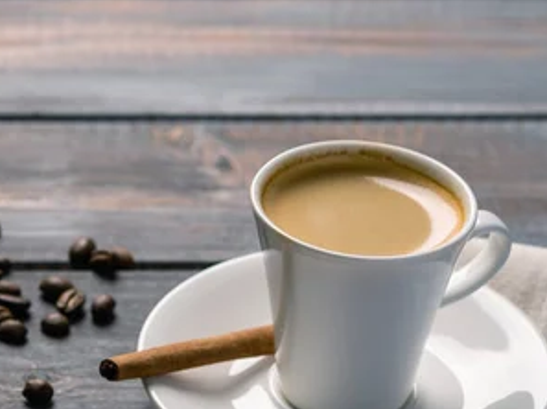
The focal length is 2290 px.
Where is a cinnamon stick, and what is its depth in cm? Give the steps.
Position in the image: (190, 354)
Opposite edges: (100, 371), (275, 338)
Apparent size = √((275 − 100)² + (371 − 338)²) = 178 px
Real size ≈ 5.5 cm
Distance = focal length × real size / apparent size = 2290 × 5.5 / 178 = 70.8 cm
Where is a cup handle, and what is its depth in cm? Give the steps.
Position in the image: (483, 258)
Opposite edges: (446, 304), (501, 220)
Apparent size = √((501 − 446)² + (304 − 220)²) = 100 px
Real size ≈ 3.0 cm
Distance = focal length × real size / apparent size = 2290 × 3.0 / 100 = 68.7 cm
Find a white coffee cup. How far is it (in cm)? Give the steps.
Position in the image: (365, 299)
Opposite edges: (295, 406), (446, 170)
Apparent size = √((446 − 295)² + (406 − 170)²) = 280 px
Real size ≈ 8.2 cm
Distance = focal length × real size / apparent size = 2290 × 8.2 / 280 = 67.1 cm
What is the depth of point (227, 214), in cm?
85.0
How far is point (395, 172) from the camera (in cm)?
70.0
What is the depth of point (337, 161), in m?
0.704
